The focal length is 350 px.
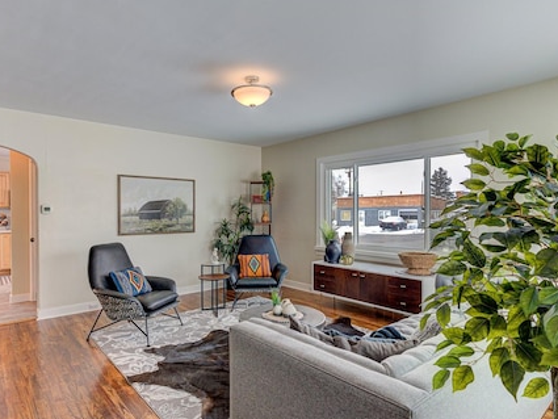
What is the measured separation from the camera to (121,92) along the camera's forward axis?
3661 millimetres

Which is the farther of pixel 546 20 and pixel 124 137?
pixel 124 137

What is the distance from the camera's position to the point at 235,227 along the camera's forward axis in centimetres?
645

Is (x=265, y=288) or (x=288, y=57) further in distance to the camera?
(x=265, y=288)

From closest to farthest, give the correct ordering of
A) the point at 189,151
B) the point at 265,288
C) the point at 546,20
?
1. the point at 546,20
2. the point at 265,288
3. the point at 189,151

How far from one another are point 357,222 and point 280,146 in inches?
82.1

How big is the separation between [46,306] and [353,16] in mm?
4804

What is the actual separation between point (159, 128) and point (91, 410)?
3.87 m

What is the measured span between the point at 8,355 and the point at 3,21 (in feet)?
9.77

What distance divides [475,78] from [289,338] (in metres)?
3.15

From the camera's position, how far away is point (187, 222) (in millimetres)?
5827

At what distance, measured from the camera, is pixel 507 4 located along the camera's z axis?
2.24m

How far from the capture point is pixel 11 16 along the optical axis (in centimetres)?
219

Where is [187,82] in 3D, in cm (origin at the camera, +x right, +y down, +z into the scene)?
(-90, -124, 337)

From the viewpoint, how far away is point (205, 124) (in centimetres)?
500

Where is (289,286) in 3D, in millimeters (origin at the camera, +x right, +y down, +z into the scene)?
(164, 1366, 6279)

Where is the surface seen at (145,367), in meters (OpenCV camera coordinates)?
(-1.19, 1.39, 3.08)

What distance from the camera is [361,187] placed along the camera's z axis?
213 inches

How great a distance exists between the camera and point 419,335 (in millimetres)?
1870

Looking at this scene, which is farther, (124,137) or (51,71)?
(124,137)

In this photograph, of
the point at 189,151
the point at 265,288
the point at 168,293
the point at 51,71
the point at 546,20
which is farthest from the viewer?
the point at 189,151

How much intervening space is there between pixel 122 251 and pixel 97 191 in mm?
1102

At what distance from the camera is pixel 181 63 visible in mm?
2965
